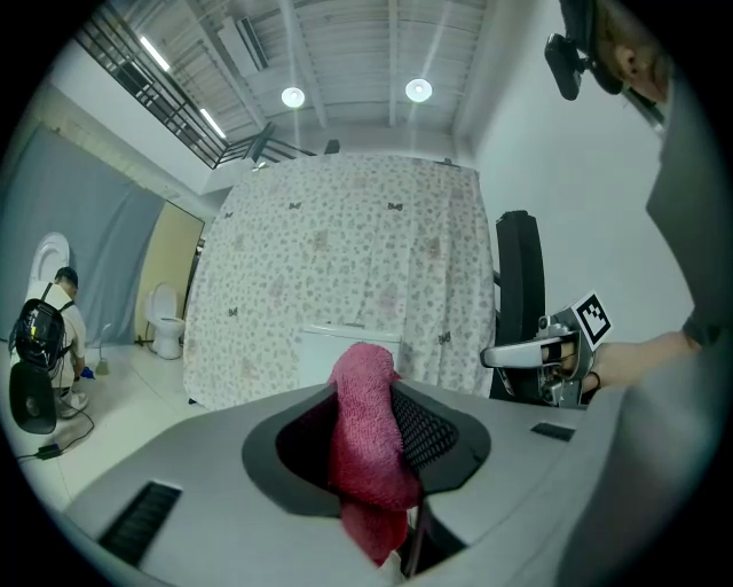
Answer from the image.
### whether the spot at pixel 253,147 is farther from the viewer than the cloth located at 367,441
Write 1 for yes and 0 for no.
1

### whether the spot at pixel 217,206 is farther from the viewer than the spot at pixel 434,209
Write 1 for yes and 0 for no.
1

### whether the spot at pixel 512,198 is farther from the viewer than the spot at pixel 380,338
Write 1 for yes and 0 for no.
1

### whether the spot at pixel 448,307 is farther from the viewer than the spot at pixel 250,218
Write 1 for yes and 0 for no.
0

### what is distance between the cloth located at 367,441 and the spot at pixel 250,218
135.9 cm

